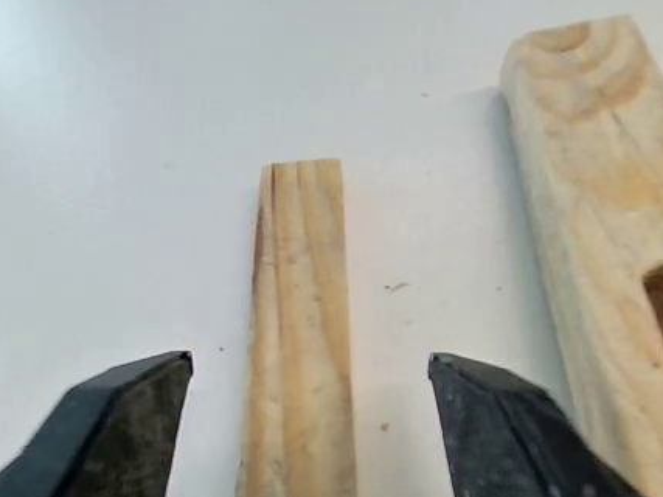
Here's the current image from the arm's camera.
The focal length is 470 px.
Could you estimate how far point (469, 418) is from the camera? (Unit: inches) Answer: 3 in
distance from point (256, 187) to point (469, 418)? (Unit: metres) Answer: 0.12 m
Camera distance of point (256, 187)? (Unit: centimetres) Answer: 17 cm
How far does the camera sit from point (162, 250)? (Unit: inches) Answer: 6 in
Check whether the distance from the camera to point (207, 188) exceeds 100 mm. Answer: yes
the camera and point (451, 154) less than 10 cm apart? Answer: no
